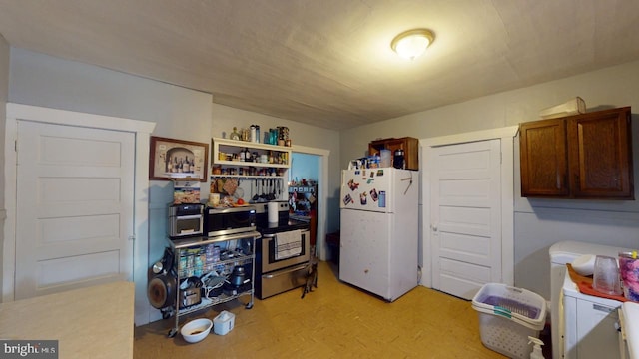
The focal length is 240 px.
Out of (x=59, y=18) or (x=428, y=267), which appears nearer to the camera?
(x=59, y=18)

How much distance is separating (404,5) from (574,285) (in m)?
1.96

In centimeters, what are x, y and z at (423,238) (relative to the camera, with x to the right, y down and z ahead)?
(144, 82, 329)

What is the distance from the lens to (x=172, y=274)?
2.25 metres

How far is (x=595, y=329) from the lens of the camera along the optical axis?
130 centimetres

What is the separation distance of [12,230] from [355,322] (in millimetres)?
3009

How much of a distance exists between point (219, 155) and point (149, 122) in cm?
80

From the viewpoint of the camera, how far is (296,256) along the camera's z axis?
315 centimetres

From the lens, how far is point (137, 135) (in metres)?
2.32

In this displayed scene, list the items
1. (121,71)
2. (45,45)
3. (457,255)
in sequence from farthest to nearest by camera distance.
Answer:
1. (457,255)
2. (121,71)
3. (45,45)

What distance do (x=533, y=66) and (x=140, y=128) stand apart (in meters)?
3.66

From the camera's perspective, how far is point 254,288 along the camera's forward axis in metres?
2.92

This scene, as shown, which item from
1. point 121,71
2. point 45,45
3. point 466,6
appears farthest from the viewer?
point 121,71

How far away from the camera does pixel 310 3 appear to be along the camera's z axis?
1374mm

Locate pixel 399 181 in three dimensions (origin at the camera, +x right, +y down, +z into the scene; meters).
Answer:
(0.99, 0.03, 2.94)

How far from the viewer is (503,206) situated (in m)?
2.66

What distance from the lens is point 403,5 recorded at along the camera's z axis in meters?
1.38

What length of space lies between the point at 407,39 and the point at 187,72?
194 cm

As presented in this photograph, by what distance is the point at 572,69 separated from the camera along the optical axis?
214 cm

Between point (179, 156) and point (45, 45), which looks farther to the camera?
point (179, 156)

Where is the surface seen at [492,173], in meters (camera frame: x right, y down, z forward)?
(2.00, -0.07, 2.75)

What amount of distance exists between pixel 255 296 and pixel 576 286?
2.93 metres

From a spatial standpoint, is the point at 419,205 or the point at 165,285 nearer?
the point at 165,285
